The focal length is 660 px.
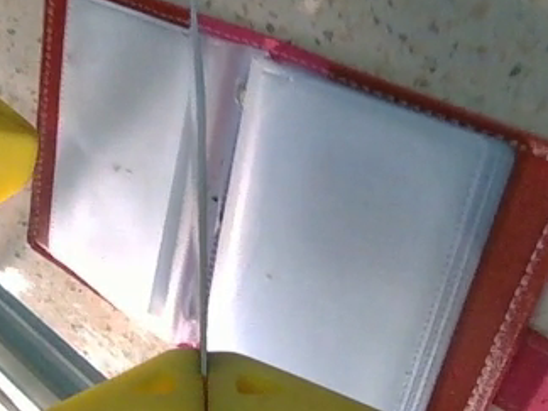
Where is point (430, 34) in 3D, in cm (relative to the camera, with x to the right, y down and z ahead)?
(3.3, -3.7, 14.3)

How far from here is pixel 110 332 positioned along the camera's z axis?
0.776ft

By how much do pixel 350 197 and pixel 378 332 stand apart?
0.108 feet

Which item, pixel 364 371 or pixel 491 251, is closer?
pixel 491 251

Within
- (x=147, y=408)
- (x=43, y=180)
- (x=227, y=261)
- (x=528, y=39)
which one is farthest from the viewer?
(x=43, y=180)

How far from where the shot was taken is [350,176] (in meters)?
0.153

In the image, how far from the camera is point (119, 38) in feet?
0.591

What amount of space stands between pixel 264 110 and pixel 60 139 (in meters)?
0.084

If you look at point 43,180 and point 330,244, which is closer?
point 330,244

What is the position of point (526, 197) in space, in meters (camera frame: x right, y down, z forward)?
(0.050, -0.002, 0.138)

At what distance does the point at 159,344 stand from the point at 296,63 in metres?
0.112

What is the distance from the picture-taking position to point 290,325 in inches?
6.91

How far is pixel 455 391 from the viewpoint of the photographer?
0.518 ft

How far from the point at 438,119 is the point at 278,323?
0.228ft

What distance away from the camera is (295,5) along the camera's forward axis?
159 mm

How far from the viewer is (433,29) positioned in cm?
14.2

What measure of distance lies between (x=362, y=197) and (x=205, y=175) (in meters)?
0.045

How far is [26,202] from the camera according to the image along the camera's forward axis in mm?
246

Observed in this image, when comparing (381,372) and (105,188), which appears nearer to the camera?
(381,372)

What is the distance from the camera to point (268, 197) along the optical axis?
16.7cm

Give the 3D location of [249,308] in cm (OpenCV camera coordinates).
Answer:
(-0.7, 2.7, 18.1)

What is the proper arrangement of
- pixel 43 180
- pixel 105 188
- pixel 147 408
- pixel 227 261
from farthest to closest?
pixel 43 180 → pixel 105 188 → pixel 227 261 → pixel 147 408
